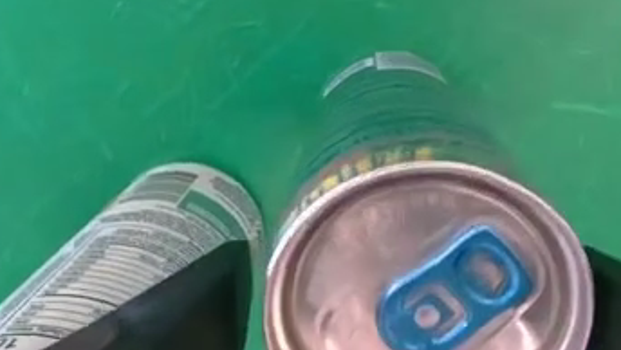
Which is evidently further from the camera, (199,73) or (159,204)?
(199,73)

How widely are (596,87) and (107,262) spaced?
18.1 cm

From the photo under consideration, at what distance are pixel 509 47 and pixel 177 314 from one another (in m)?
0.176

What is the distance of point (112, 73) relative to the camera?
225 mm

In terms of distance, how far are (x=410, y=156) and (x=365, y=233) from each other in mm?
14

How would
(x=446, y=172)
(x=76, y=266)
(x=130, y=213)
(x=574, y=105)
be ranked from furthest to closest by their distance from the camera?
(x=574, y=105), (x=130, y=213), (x=76, y=266), (x=446, y=172)

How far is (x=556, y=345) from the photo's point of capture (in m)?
0.091

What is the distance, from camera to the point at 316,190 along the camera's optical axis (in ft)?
0.292

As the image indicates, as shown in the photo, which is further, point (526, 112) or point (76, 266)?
point (526, 112)

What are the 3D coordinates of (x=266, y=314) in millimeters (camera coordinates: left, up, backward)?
(7, -22, -92)

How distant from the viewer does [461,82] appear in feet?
0.712

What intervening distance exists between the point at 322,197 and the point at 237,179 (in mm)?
151

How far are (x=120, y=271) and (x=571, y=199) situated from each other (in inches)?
6.80

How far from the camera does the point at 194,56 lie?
0.222 meters

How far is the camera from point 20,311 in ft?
0.431

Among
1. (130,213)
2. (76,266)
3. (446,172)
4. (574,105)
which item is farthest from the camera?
(574,105)

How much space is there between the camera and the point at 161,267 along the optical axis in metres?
0.150

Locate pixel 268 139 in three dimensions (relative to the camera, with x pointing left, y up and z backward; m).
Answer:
(0.016, 0.014, -0.228)

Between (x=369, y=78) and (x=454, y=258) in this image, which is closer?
(x=454, y=258)

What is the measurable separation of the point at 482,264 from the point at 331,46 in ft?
0.472

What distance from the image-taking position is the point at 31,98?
229 millimetres

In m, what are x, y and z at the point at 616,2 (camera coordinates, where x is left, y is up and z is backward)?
(-0.112, 0.063, -0.205)

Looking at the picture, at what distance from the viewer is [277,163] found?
0.231m
